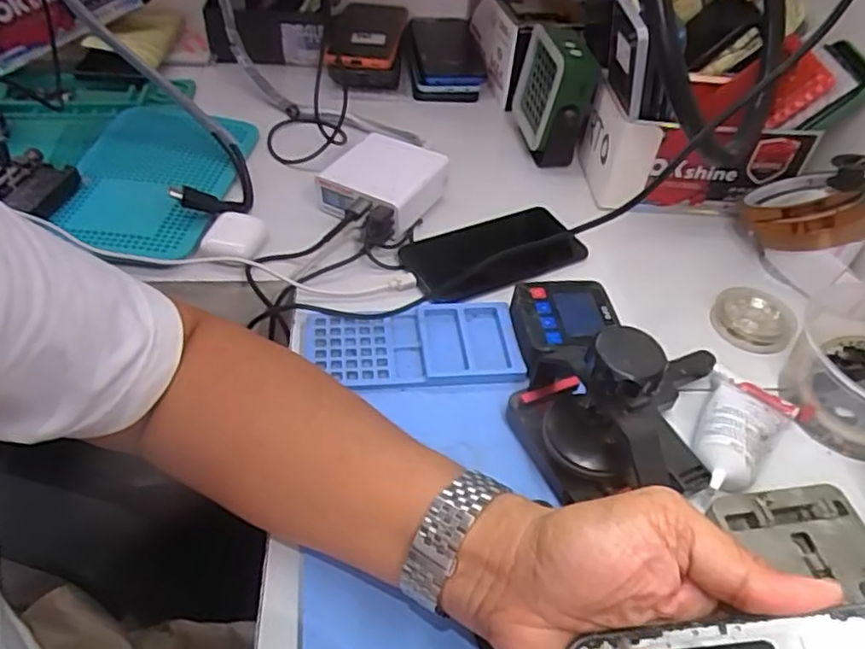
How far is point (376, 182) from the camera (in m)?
0.551
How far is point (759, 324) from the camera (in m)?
0.495
